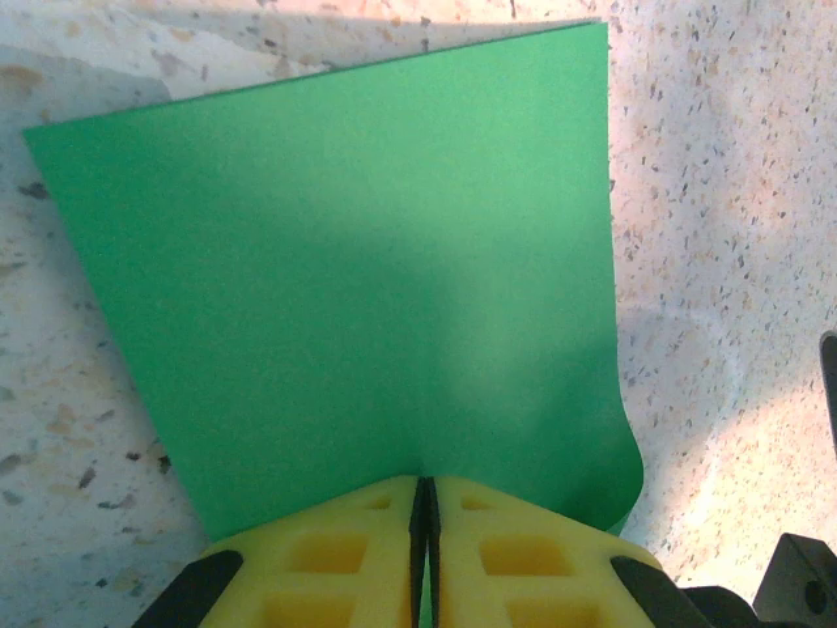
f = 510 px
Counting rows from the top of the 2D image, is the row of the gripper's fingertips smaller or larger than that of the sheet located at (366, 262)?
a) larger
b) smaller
a)
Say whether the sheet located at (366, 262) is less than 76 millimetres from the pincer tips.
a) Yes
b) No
a)
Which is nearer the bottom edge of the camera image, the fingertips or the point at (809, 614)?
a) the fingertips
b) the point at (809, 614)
b)
